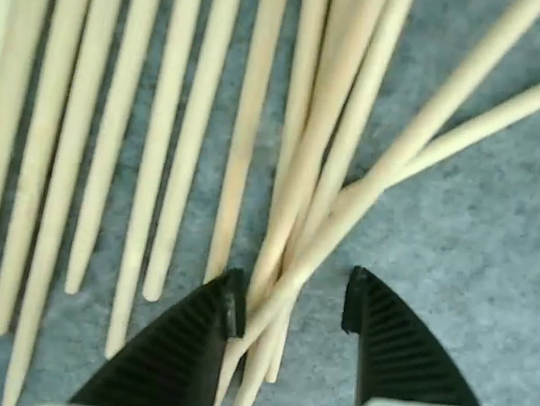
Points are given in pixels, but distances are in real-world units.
Operator: What's the distance between point (59, 155) and point (331, 359)? A rough figure will do.
Robot: Best guess: 103 mm.
Operator: Say whether point (21, 218) sits closer to the lens than point (331, 359) does. Yes or no?
Robot: Yes
Operator: Depth to point (454, 41), please. A rough figure will do.
Robot: Around 101 mm.
Operator: For this image, determine the depth of point (237, 365). A rough figure will do.
Robot: Somewhere near 142 mm.
Operator: I'd like the distance from the camera to point (396, 253). A rough figure will do.
Robot: 123 mm or so.
Operator: Point (59, 155) is how far from the camera? A rough figure will do.
Robot: Around 109 mm.
